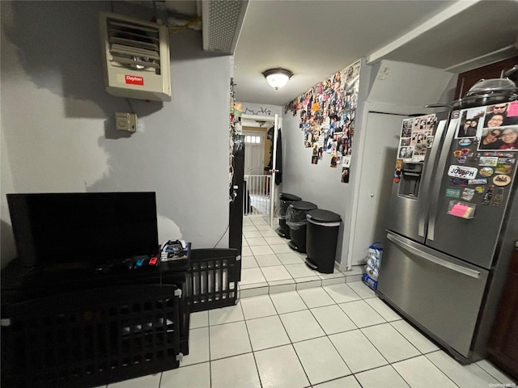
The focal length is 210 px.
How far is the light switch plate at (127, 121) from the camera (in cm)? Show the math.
Endpoints: (115, 122), (137, 122)
Physical size: about 15.9 cm
Size in pixels = 137 - 115 = 22 px
Distance from the camera = focal length * physical size / size in pixels = 210 * 15.9 / 22 = 151.8 cm
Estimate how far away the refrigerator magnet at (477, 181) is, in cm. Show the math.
Endpoints: (468, 182), (487, 181)
Physical size: about 12.6 cm
Size in pixels = sqrt((487 - 468)^2 + (182 - 181)^2) = 19 px
Distance from the camera = focal length * physical size / size in pixels = 210 * 12.6 / 19 = 139.3 cm
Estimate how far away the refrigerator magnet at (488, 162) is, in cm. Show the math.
Endpoints: (479, 160), (497, 162)
Physical size: about 11.8 cm
Size in pixels = sqrt((497 - 479)^2 + (162 - 160)^2) = 18 px
Distance from the camera = focal length * physical size / size in pixels = 210 * 11.8 / 18 = 137.7 cm
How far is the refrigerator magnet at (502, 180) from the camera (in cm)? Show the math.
Endpoints: (492, 180), (510, 180)
Physical size: about 11.1 cm
Size in pixels = 510 - 492 = 18 px
Distance from the camera = focal length * physical size / size in pixels = 210 * 11.1 / 18 = 129.5 cm
